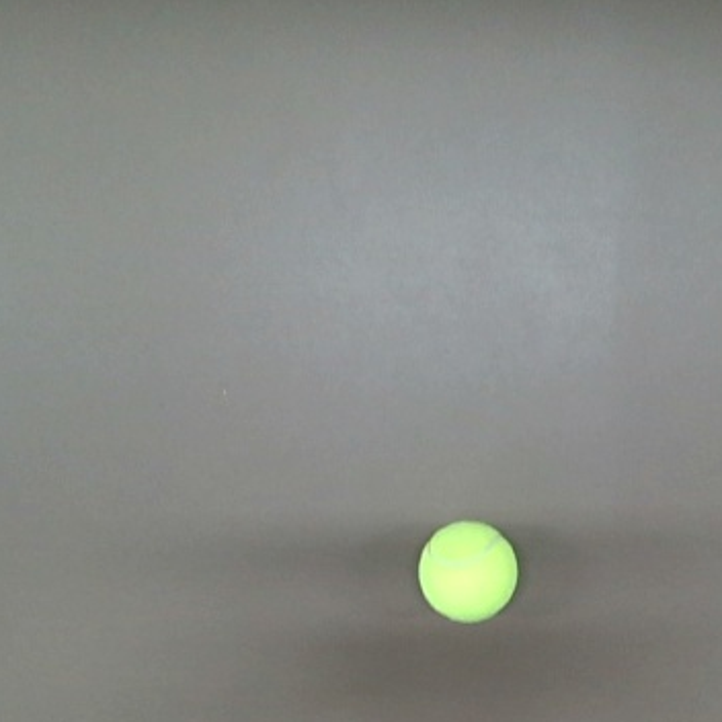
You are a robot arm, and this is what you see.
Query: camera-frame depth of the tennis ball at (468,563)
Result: 20 inches from the camera.
